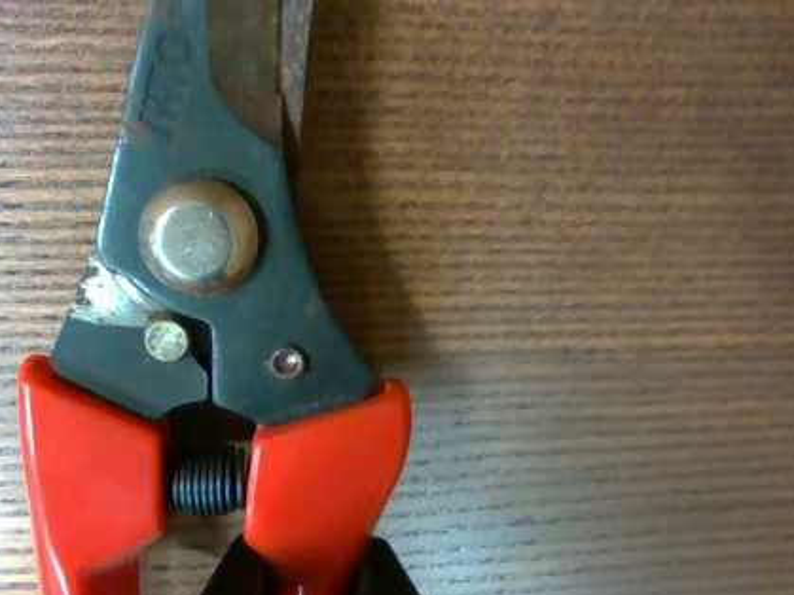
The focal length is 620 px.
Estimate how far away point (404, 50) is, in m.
0.078
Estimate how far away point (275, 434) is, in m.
0.078
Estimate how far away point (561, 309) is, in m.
0.090
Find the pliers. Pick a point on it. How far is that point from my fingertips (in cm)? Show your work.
Where the fingertips would meet: at (311, 564), depth ≈ 9.5 cm
Pliers: at (207, 353), depth ≈ 7.9 cm
Ahead = object depth - fingertip depth = 7.9 - 9.5 = -1.6 cm
Right of the fingertips ≈ -1.3 cm
Down from the fingertips ≈ -3.3 cm
Straight-line distance = √(ahead² + right² + down²) = √((-1.6)² + (-1.3)² + (-3.3)²) = 3.9 cm
